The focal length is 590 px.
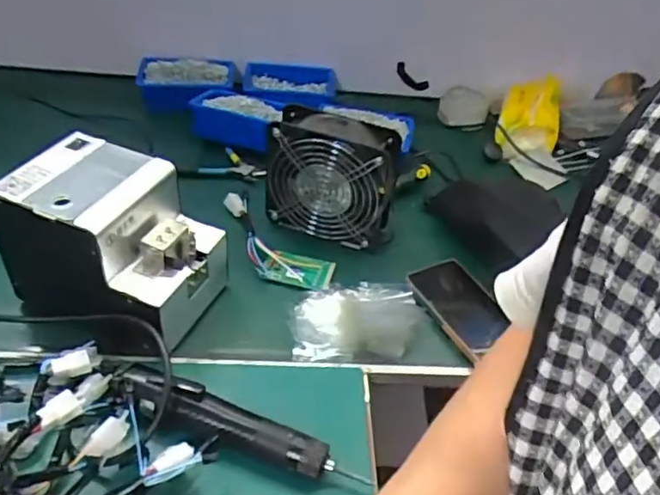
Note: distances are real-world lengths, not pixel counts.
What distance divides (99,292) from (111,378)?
9.5 cm

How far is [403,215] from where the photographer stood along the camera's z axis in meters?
0.79

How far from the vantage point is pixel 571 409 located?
0.25 m

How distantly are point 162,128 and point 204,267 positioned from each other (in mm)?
398

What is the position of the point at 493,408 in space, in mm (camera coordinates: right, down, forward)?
(85, 84, 304)

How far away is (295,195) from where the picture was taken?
0.75 metres

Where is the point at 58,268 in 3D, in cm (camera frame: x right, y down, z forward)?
(-26.4, 2.1, 58.1)

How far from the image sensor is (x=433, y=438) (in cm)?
30.6

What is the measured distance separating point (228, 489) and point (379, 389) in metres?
0.18

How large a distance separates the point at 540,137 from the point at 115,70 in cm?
89.3

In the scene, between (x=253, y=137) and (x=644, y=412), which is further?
(x=253, y=137)

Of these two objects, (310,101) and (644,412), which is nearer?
(644,412)

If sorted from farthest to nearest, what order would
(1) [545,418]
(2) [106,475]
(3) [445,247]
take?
1. (3) [445,247]
2. (2) [106,475]
3. (1) [545,418]

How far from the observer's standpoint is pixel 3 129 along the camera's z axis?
37.24 inches

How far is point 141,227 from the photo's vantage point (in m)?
0.58

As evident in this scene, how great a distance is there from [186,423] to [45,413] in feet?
0.40

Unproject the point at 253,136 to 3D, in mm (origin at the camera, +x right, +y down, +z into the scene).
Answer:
(-108, -158, 845)

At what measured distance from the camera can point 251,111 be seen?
0.85 meters

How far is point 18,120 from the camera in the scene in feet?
3.11

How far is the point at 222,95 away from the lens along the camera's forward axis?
0.90m

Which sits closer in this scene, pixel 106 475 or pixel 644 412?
pixel 644 412

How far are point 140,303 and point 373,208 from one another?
29.0 centimetres

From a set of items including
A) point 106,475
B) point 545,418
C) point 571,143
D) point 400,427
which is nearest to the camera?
point 545,418
